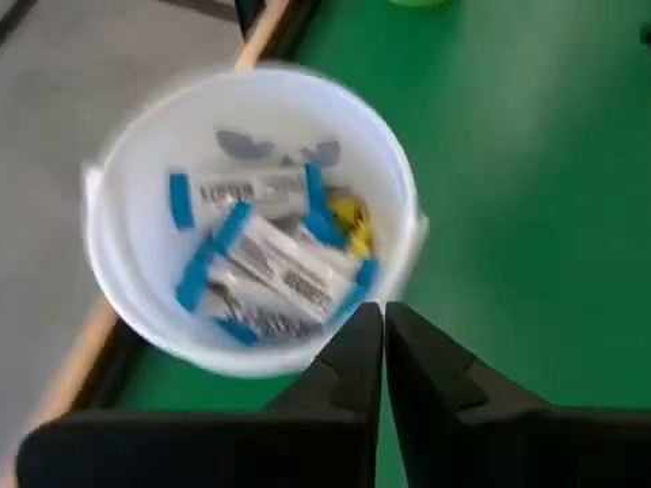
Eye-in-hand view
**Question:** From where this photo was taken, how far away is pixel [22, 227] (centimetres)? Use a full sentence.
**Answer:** From where the picture was taken, pixel [22, 227] is about 127.3 centimeters away.

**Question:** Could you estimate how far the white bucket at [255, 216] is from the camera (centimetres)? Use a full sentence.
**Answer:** The white bucket at [255, 216] sits 25.2 centimeters from the camera.

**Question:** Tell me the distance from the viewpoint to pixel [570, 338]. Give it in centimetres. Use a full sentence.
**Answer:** The camera's distance to pixel [570, 338] comes out to 28.3 centimeters.

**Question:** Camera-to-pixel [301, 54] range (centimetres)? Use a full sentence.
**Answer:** Along the camera's viewing axis, pixel [301, 54] is 36.6 centimeters out.

